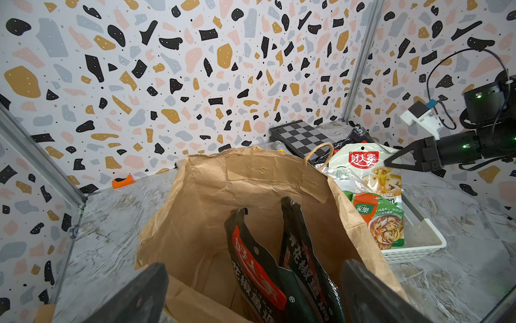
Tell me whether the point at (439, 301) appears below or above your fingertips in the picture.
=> The point at (439, 301) appears below the fingertips in the picture.
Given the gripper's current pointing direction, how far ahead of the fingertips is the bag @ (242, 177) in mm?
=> 169 millimetres ahead.
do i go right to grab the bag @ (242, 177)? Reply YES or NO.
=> NO.
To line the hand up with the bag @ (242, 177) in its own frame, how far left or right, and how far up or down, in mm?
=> Move the gripper 18 millimetres to the left and 44 millimetres down.
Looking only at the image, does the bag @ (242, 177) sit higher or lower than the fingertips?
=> The bag @ (242, 177) is higher in the image.
